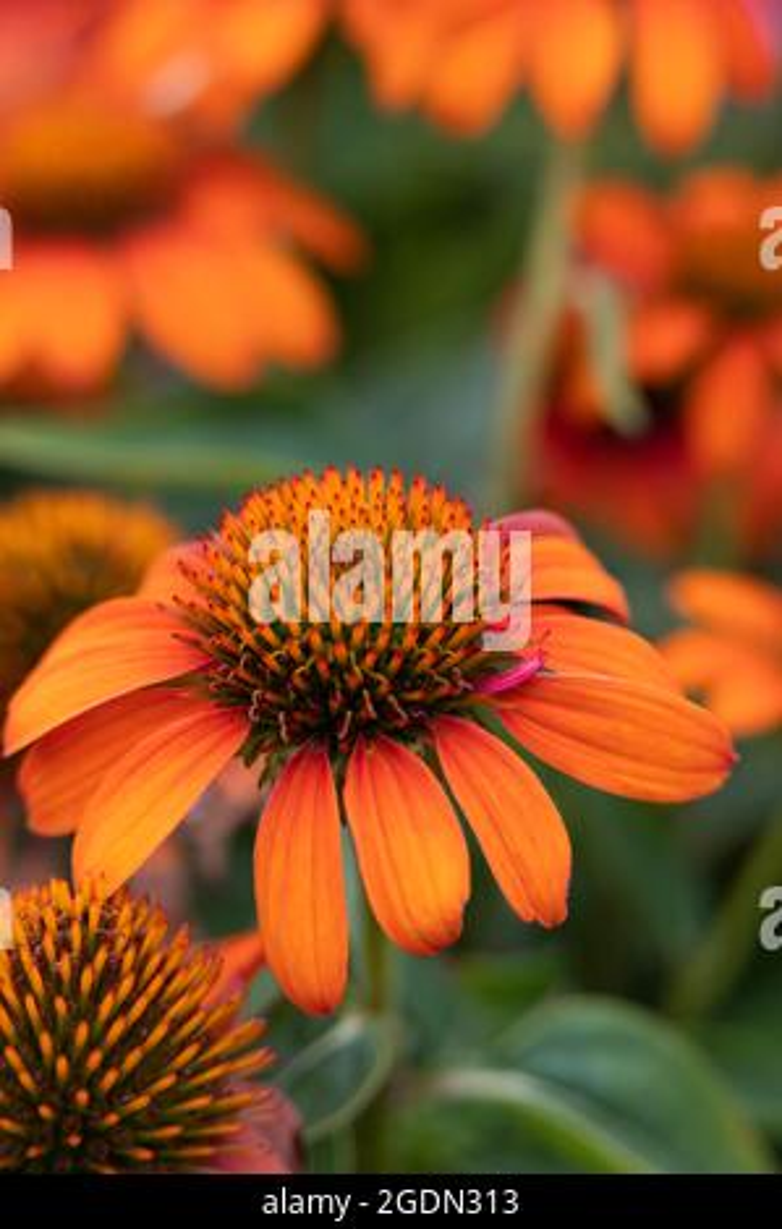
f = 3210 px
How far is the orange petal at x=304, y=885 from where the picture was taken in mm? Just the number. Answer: 367
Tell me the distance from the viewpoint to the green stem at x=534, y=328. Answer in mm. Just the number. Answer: 586
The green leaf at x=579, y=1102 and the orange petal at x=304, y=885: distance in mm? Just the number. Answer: 97
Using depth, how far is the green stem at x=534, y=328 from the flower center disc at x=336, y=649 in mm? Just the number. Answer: 208
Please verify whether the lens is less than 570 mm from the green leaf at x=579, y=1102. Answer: Yes.
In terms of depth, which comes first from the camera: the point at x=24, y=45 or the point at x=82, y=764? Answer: point at x=82, y=764
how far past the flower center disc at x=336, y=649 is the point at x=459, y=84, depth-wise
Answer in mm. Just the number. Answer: 188
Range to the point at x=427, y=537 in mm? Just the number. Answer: 398
